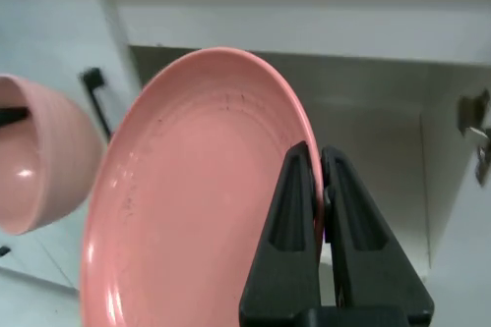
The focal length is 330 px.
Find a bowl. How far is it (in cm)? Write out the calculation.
Location: (26, 153)
Opposite edges: (42, 85), (42, 226)
Apparent size = 226 − 85 = 141 px
Real size ≈ 13.9 cm
Distance = focal length × real size / apparent size = 330 × 13.9 / 141 = 32.5 cm
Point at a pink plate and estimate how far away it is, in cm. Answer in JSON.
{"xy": [193, 188], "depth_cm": 17.7}
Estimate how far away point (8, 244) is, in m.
0.772
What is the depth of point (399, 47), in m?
0.271
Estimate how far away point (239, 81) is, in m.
0.160
